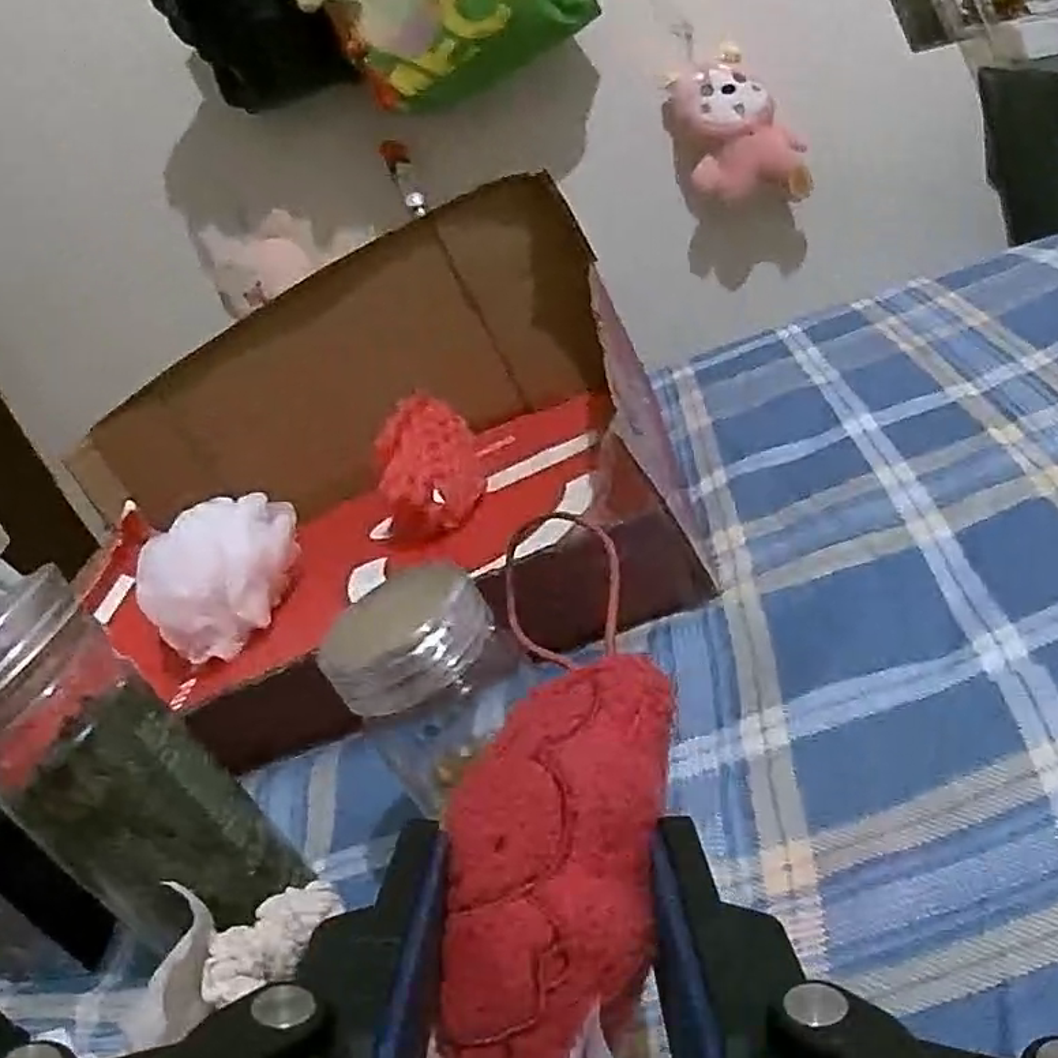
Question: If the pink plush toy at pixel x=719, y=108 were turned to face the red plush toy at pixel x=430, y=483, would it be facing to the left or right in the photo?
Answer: left

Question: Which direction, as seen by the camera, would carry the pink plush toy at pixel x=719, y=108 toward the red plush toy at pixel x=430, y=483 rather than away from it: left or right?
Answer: left

